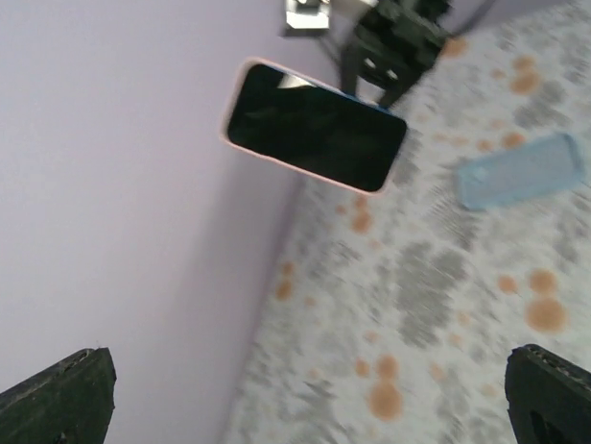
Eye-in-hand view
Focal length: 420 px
> If this image were projected onto a see-through screen, is the blue case at <536, 169> on the right or left for viewers on the projector's side?
right
> Imagine wiping the image blank with a sideways stroke beginning at the right border. Does the blue case at <536, 169> vanish ahead of the centre point?
yes
